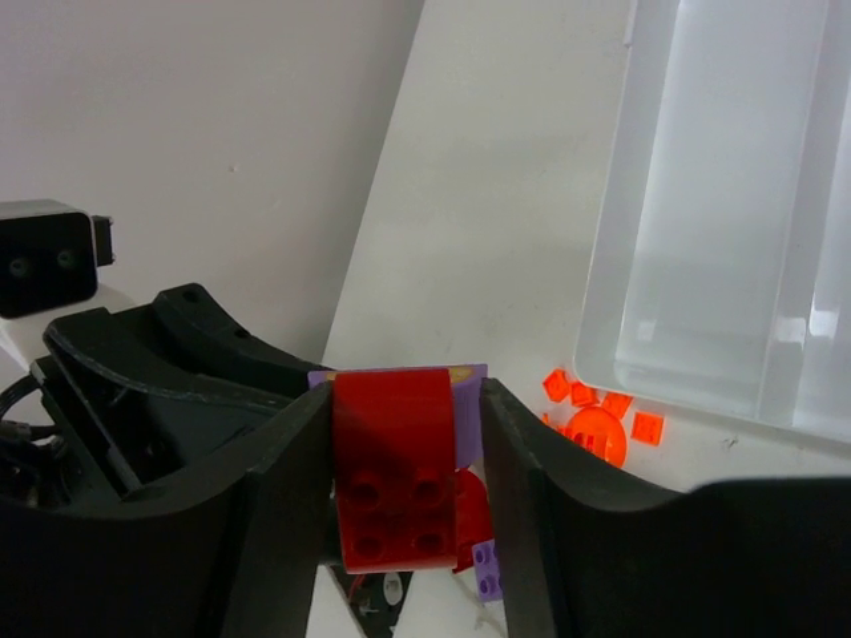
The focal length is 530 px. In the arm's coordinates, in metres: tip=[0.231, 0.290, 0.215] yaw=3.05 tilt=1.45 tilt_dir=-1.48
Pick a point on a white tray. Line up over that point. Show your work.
White tray: pixel (713, 313)
Where the gripper would land: (453, 400)
Offset right in the picture ~ 0.003 m
Offset up in the picture ~ 0.078 m
Picture right, in the arm's axes = (cos(yaw), sin(yaw)) = (cos(3.05), sin(3.05)) = (-0.996, 0.091)
Picture up, in the arm's axes = (-sin(yaw), cos(yaw)) = (-0.091, -0.996)
Move = offset right * picture right + offset up * picture up = 0.003 * (-0.996, 0.091) + 0.078 * (-0.091, -0.996) = (-0.010, -0.077) m
New position = tip + move = (0.231, 0.290) + (-0.010, -0.077) = (0.221, 0.213) m
Distance to move = sqrt((-0.010)**2 + (-0.077)**2) = 0.078 m
Lined up to begin with (within 0.02 m)? 0.078 >= 0.02, so no
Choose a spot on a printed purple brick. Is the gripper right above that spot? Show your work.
Printed purple brick: pixel (486, 564)
Where the gripper would land: (453, 400)
Offset right in the picture ~ -0.136 m (measured parallel to the ground, though from here the point appears right of the landing spot)
Offset up in the picture ~ -0.038 m
Picture right, in the arm's axes = (cos(yaw), sin(yaw)) = (cos(3.05), sin(3.05)) = (-0.996, 0.091)
Picture up, in the arm's axes = (-sin(yaw), cos(yaw)) = (-0.091, -0.996)
Move = offset right * picture right + offset up * picture up = -0.136 * (-0.996, 0.091) + (-0.038) * (-0.091, -0.996) = (0.139, 0.025) m
New position = tip + move = (0.231, 0.290) + (0.139, 0.025) = (0.370, 0.315) m
Distance to move = sqrt(0.139**2 + 0.025**2) = 0.141 m
Lined up (within 0.02 m)? 0.141 >= 0.02, so no
